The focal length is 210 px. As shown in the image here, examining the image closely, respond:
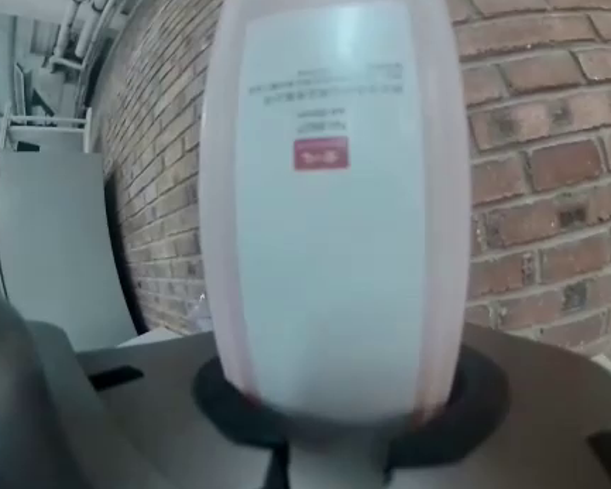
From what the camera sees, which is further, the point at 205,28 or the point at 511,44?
the point at 205,28

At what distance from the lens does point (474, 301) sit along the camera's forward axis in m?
0.216

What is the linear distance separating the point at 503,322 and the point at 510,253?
9.7cm

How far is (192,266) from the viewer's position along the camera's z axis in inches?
20.89

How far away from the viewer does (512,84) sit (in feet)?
0.413

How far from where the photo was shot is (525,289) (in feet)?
0.585

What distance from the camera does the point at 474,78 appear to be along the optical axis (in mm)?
149

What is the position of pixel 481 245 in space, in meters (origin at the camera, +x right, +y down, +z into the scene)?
(0.203, 0.008, 0.198)

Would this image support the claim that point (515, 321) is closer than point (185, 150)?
Yes

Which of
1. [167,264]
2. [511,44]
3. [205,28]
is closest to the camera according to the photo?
[511,44]

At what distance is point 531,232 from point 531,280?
0.203 feet

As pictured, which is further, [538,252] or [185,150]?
[185,150]

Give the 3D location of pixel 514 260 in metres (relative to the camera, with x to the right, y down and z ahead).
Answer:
(0.241, 0.030, 0.180)

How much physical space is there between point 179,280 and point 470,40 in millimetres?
793

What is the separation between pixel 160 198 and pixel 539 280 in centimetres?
82.5

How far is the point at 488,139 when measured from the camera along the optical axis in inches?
6.42

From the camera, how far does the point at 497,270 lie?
194mm

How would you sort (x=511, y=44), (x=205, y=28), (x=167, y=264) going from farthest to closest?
(x=167, y=264)
(x=205, y=28)
(x=511, y=44)

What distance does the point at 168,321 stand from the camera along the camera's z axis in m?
0.733

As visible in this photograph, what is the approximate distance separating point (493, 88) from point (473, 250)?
198 millimetres

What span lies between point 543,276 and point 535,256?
0.101ft

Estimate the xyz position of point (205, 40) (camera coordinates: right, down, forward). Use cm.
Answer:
(-27.1, -46.6, 36.5)

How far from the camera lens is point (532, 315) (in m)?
0.178
